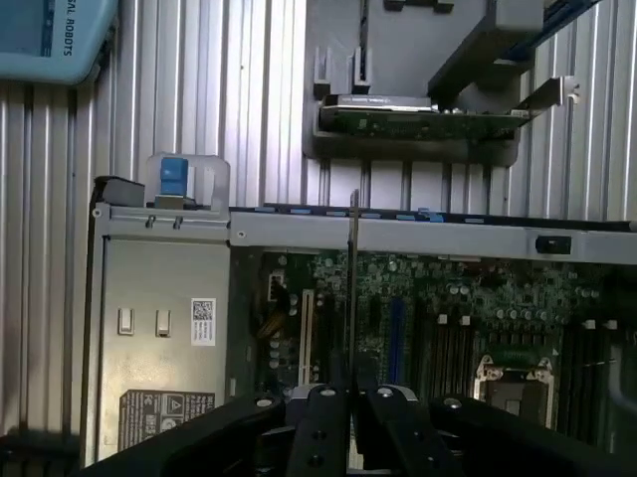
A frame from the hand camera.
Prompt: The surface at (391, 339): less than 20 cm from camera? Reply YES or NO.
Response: NO

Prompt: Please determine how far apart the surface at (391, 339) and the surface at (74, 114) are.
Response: ~36.5 cm

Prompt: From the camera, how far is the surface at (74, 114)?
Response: ~36.7 cm

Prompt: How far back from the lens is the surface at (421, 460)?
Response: ~7.5 cm

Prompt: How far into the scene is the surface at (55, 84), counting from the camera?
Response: ~36.5 cm

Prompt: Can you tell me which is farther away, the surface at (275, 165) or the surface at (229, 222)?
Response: The surface at (275, 165)

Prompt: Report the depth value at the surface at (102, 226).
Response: ~20.2 cm

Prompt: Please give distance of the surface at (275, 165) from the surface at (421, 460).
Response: ~32.5 cm

